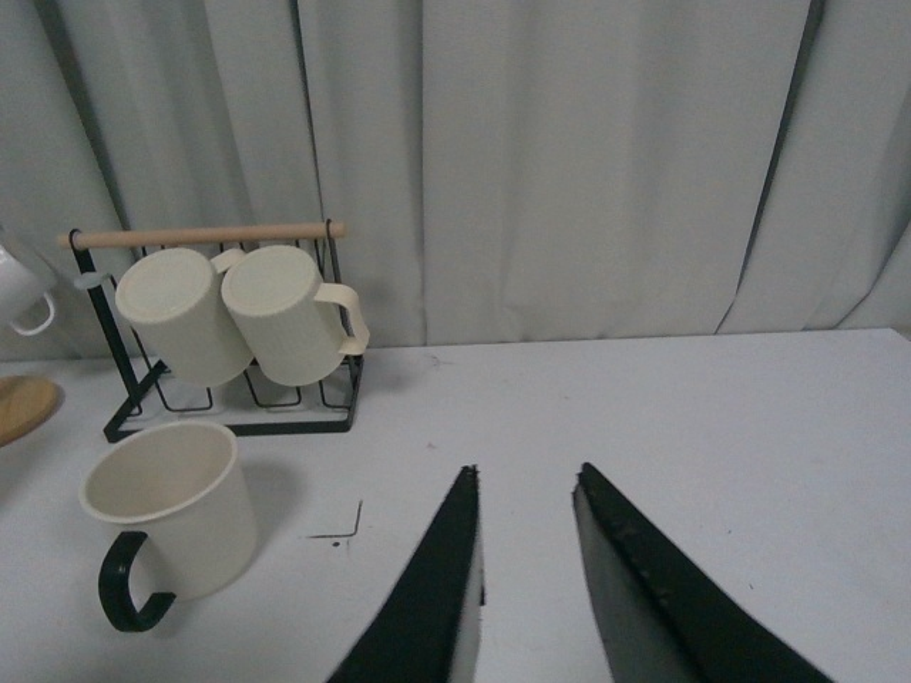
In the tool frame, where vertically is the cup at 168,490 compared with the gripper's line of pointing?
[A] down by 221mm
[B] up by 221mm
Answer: A
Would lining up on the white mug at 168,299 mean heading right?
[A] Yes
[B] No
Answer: B
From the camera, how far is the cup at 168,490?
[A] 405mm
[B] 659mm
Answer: A
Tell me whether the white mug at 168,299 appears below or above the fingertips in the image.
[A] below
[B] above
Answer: B
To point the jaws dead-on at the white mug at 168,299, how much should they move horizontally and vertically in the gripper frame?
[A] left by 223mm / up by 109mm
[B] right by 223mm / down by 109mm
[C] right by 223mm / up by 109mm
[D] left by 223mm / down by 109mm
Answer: D
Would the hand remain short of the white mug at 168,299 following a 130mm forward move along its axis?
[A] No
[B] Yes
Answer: B
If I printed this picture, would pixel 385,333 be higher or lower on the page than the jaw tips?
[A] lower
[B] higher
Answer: B
